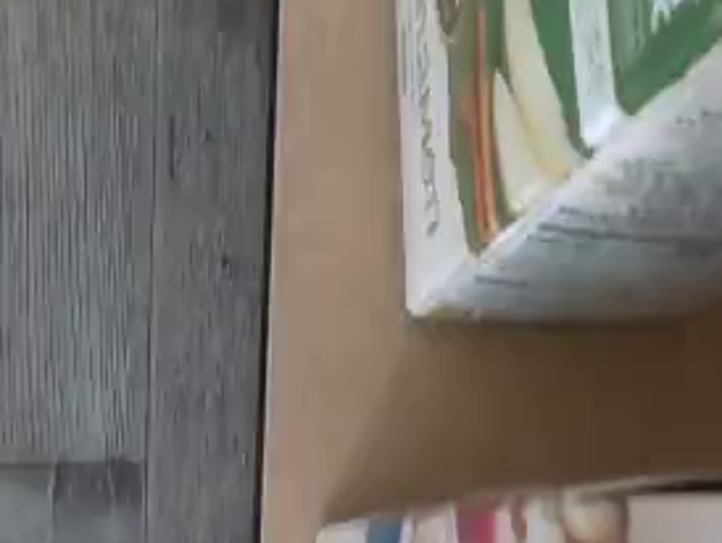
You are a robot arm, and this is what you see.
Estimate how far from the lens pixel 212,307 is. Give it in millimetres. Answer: around 429 millimetres
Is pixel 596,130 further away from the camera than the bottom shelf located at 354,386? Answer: nope
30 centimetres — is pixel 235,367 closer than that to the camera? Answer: nope
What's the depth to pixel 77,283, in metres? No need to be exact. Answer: around 0.43 metres
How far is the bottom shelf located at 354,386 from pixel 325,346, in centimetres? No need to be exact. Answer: around 1 centimetre
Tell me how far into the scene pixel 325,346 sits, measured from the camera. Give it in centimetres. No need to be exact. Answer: around 35 centimetres
